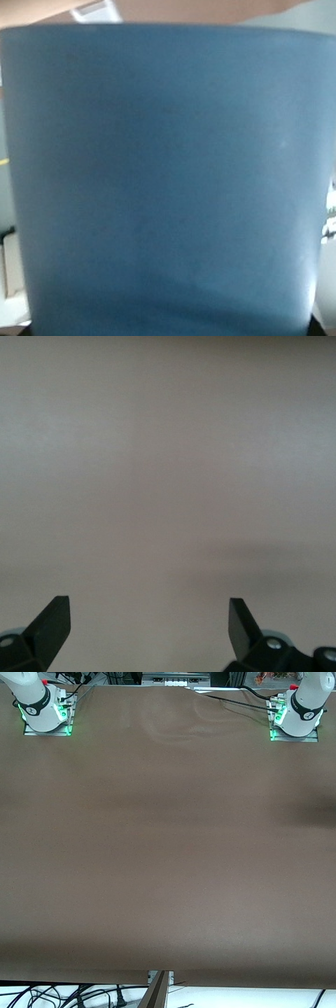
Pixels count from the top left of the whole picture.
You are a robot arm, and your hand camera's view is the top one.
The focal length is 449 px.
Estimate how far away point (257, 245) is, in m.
0.086
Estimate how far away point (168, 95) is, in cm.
7.3
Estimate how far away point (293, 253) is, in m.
0.092
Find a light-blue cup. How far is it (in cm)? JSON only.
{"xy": [170, 201], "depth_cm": 7.9}
